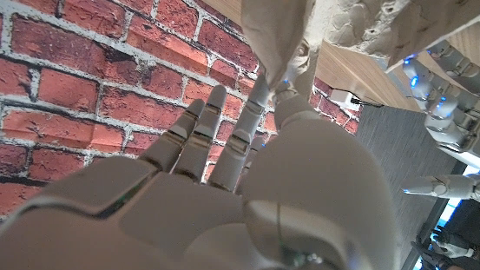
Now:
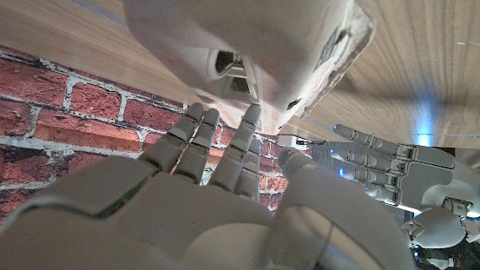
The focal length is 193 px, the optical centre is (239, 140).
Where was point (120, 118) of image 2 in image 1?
[195, 38]
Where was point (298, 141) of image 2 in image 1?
[353, 99]
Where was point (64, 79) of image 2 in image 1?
out of view
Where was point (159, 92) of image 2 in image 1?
[231, 16]
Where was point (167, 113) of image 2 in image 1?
[235, 41]
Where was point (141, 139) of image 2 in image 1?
[210, 64]
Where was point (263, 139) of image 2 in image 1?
[316, 90]
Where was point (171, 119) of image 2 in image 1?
[238, 49]
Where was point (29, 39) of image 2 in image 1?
out of view
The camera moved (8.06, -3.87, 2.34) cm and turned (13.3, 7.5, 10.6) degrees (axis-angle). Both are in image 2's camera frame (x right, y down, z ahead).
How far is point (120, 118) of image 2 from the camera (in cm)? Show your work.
Match in image 1: (195, 38)
Lens distortion: small, but non-square pixels can throw off triangulation
Estimated depth ≈ 44.2 cm
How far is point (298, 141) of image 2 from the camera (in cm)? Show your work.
Match in image 1: (353, 99)
Lens distortion: small
With the camera's turn undone = (353, 99) rotated by (-13.3, -7.5, -10.6) degrees = (314, 129)
Shift in x = 314 - 298 = 16 px
Pixels from centre = 314 - 239 = 75 px
Depth = (focal length × move right - pixels from centre × move ahead) / shift = (193 × 8.06 - 75 × 2.34) / 16 = (1555.58 - 175.5) / 16 = 1380.08 / 16 = 86.3 cm
